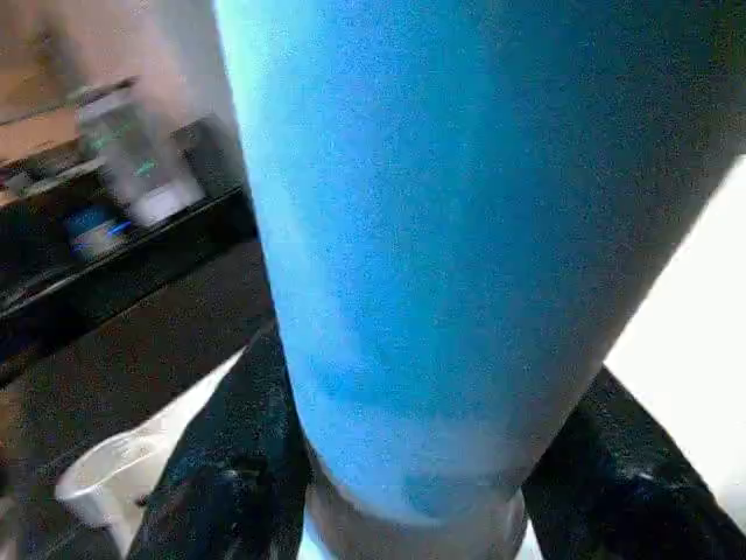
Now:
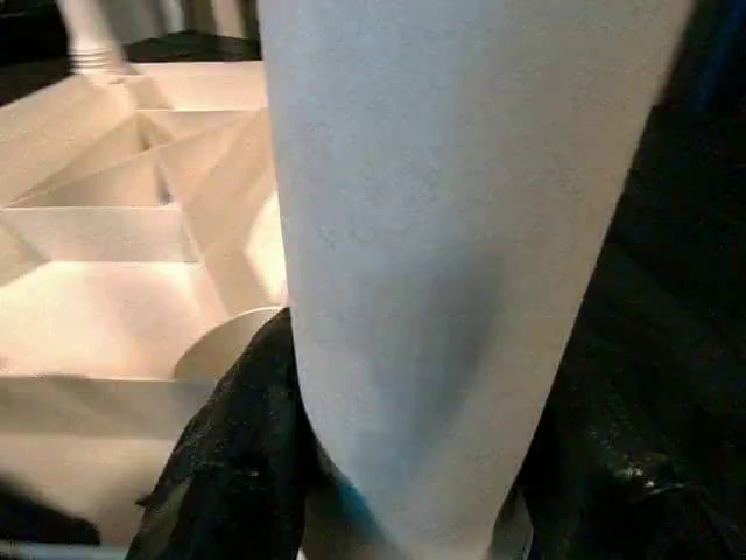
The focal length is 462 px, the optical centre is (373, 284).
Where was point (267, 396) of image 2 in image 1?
on the gripper
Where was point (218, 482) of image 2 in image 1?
on the gripper
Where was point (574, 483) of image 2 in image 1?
on the gripper
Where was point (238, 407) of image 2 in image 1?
on the gripper
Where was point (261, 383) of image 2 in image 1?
on the gripper
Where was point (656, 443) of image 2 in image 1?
on the gripper
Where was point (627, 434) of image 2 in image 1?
on the gripper
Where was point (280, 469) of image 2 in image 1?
on the gripper
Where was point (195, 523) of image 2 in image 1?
on the gripper
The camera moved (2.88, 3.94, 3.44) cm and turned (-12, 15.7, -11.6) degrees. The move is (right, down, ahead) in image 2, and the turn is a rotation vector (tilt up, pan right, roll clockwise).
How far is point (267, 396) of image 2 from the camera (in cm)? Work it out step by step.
Same point in image 1: it moves with the camera, so can't triangulate
Estimated depth: about 7.0 cm
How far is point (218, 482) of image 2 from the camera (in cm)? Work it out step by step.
Same point in image 1: it moves with the camera, so can't triangulate
Estimated depth: about 5.6 cm
